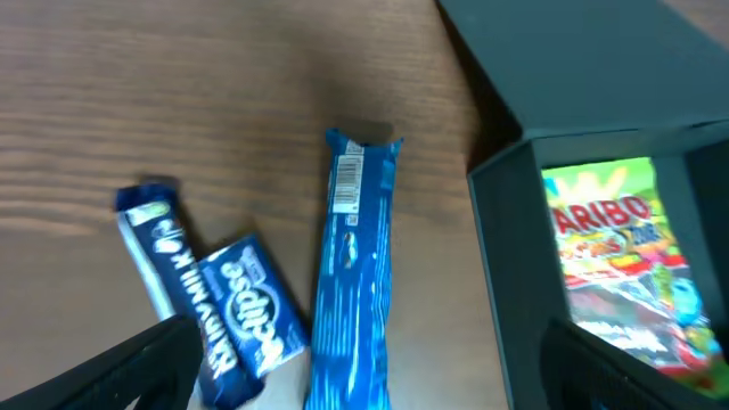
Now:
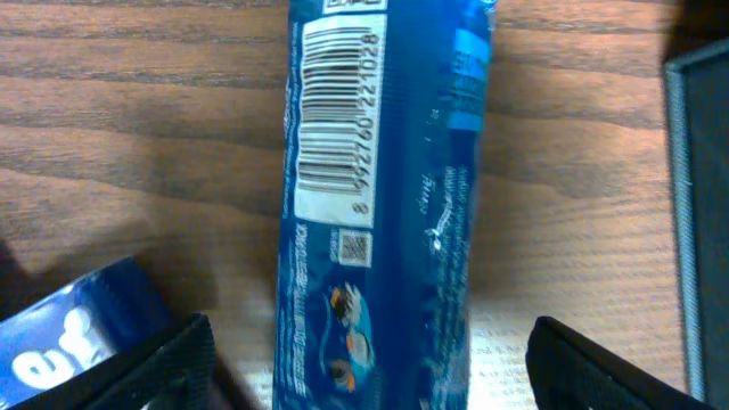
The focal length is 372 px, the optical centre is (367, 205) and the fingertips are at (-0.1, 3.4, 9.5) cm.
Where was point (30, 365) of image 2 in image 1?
[227, 268]
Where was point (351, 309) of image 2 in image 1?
[351, 239]
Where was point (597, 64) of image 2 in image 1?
[441, 174]
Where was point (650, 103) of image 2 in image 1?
[463, 188]
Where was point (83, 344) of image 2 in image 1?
[248, 260]
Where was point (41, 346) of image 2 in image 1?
[233, 261]
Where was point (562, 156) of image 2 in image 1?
[430, 207]
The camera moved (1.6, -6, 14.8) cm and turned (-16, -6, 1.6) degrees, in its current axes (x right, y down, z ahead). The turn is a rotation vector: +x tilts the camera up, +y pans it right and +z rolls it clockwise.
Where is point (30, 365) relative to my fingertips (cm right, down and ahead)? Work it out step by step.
In image 1: (227, 268)
Lens distortion: small
Without the rotation = (227, 268) rotated by (16, 6, -1.6) degrees = (271, 166)
Disparity in x = 271 − 30 = 241 px
Pixels from centre = 271 − 367 = -96 px
Depth = (focal length × move right − pixels from centre × move ahead) / disparity = (372 × 1.6 − (-96) × 14.8) / 241 = (595.2 − (-1420.8)) / 241 = 2016 / 241 = 8.4 cm
Right of the camera = (x − centre x) × depth / focal length = (30 − 367) × 8.4 / 372 = -7.6 cm
Down from the camera = (y − centre y) × depth / focal length = (365 − 205) × 8.4 / 372 = 3.6 cm
From the fingertips = (right, down, depth) − fingertips = (-7.6, 3.6, 8.4) − (-0.1, 3.4, 9.5) = (-7.5, 0.2, -1.1) cm
Between the fingers? no
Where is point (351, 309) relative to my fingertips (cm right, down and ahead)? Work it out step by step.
In image 1: (351, 239)
Lens distortion: small
Without the rotation = (351, 239) rotated by (16, 6, -1.6) degrees = (390, 134)
Disparity in y = 134 − 309 = -175 px
Pixels from centre = 134 − 205 = -71 px
Depth = (focal length × move down − pixels from centre × move ahead) / disparity = (372 × (-6) − (-71) × 14.8) / (-175) = (-2232 − (-1050.8)) / (-175) = -1181.2 / (-175) = 6.7 cm
Right of the camera = (x − centre x) × depth / focal length = (351 − 367) × 6.7 / 372 = -0.3 cm
Down from the camera = (y − centre y) × depth / focal length = (309 − 205) × 6.7 / 372 = 1.9 cm
From the fingertips = (right, down, depth) − fingertips = (-0.3, 1.9, 6.7) − (-0.1, 3.4, 9.5) = (-0.2, -1.5, -2.8) cm
Between the fingers? no
